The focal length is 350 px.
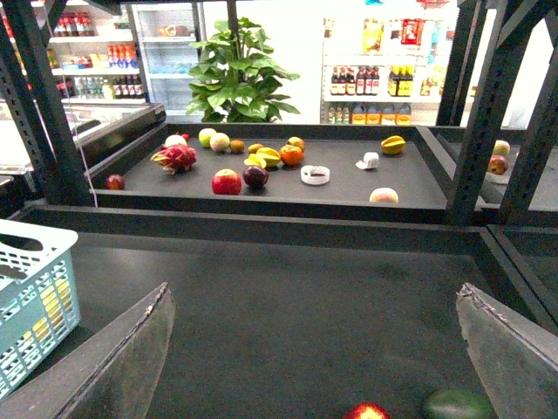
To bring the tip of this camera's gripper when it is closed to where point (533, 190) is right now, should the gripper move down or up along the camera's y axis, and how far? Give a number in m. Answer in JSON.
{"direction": "up", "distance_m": 0.075}

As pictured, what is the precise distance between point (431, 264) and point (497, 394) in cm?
78.1

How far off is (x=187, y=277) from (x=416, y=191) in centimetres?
75.9

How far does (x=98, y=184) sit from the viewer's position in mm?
1122

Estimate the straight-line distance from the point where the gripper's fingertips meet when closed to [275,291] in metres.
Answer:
0.66

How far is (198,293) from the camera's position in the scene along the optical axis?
0.74 m

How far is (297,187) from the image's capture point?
115.8cm

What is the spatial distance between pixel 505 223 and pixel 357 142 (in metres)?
0.78

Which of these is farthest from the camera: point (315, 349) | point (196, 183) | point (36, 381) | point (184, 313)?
point (196, 183)

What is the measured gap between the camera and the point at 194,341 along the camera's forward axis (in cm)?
63.6

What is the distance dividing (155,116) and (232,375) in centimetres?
127.7

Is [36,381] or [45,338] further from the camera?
[45,338]

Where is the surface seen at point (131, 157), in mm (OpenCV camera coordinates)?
(-560, -212, 1305)

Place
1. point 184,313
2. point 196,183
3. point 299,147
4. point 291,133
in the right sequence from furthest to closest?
point 291,133
point 299,147
point 196,183
point 184,313

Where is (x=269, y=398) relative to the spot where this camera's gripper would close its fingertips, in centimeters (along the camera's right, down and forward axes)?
(-2.3, 26.8, 44.3)

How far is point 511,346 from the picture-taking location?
78mm

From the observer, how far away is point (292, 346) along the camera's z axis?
0.62 m

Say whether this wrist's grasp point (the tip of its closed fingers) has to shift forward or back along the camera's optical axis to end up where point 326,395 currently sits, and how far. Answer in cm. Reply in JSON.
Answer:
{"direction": "forward", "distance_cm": 44.5}

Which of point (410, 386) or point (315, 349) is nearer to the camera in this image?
point (410, 386)

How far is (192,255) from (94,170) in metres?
0.53

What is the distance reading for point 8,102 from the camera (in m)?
0.82

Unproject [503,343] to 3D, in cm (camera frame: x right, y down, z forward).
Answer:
(5.3, 3.0, 8.1)

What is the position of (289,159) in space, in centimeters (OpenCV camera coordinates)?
(3.5, -20.4, 130.2)

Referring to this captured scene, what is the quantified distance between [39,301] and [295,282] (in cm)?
46.8

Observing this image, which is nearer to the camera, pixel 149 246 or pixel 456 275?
pixel 456 275

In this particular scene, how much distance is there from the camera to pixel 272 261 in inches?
32.55

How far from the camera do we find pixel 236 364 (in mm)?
596
